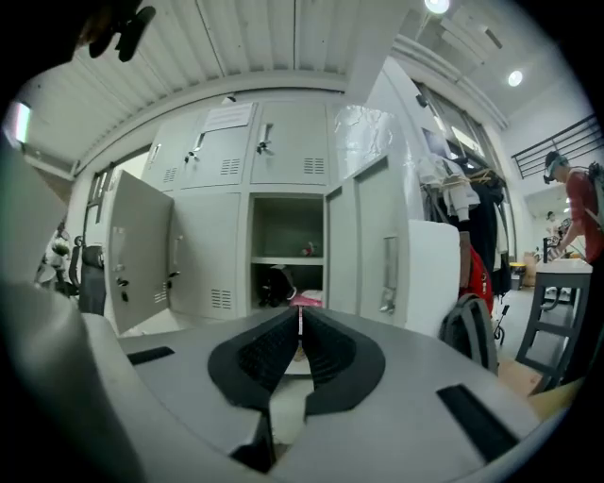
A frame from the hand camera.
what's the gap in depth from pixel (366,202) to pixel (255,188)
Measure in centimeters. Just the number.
15.2
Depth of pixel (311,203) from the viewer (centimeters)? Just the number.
53.0
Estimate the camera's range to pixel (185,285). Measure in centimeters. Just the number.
39.7
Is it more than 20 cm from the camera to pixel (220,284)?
Yes.
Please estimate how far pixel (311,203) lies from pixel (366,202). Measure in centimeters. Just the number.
27.4
